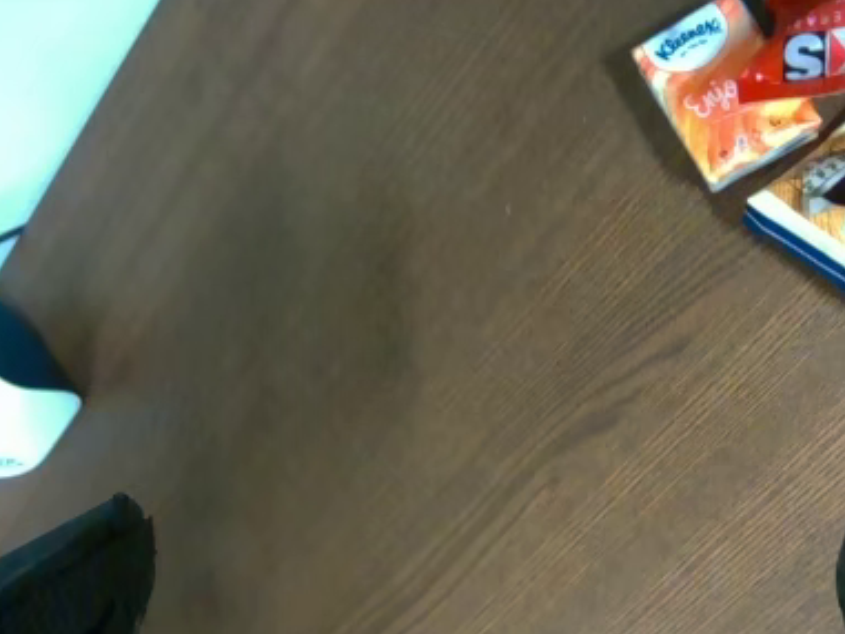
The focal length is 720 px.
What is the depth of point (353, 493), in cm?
41.7
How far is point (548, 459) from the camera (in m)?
0.370
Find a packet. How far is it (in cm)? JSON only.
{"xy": [693, 58], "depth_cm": 32.1}
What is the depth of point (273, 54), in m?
0.459
